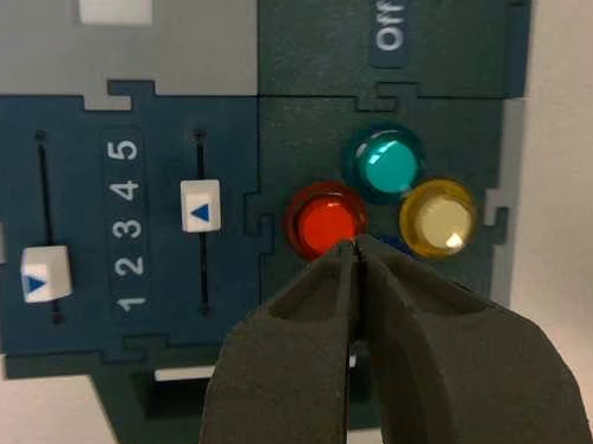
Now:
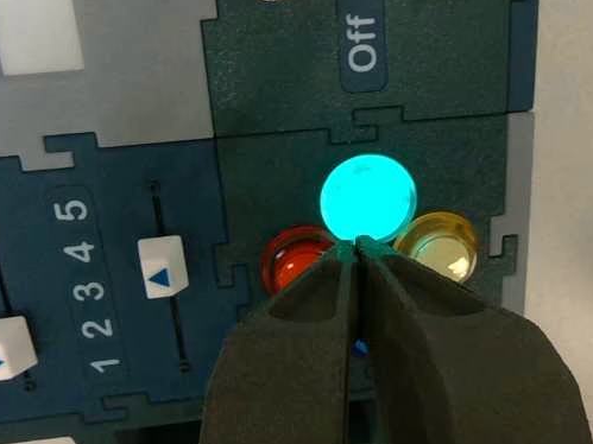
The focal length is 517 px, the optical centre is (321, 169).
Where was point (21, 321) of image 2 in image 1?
[63, 250]
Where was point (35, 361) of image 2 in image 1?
[69, 291]
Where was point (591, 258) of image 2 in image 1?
[561, 263]
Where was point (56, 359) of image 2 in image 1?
[86, 293]
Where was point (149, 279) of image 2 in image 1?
[189, 213]
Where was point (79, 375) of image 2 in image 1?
[105, 312]
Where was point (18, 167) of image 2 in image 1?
[81, 106]
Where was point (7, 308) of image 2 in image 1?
[49, 240]
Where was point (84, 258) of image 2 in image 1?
[128, 196]
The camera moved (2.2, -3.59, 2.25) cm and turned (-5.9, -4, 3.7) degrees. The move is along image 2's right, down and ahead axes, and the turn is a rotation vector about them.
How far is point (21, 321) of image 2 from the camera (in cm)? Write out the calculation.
In image 1: (63, 250)
Lens distortion: small
With the camera's turn undone = (63, 250) rotated by (5.9, 4, -3.7) degrees = (113, 209)
Parallax in y = 209 - 321 = -112 px
Pixels from centre = 209 - 169 = 40 px
Depth = (focal length · move down - pixels from centre · move ahead) / parallax = (517 · (-3.59) - 40 · 2.25) / (-112) = (-1856.03 - 90) / (-112) = -1946.03 / (-112) = 17.4 cm
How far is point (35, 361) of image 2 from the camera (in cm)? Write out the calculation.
In image 1: (69, 291)
Lens distortion: small
With the camera's turn undone = (69, 291) rotated by (5.9, 4, -3.7) degrees = (123, 247)
Parallax in y = 247 - 361 = -114 px
Pixels from centre = 247 - 169 = 78 px
Depth = (focal length · move down - pixels from centre · move ahead) / parallax = (517 · (-3.59) - 78 · 2.25) / (-114) = (-1856.03 - 175.5) / (-114) = -2031.53 / (-114) = 17.8 cm
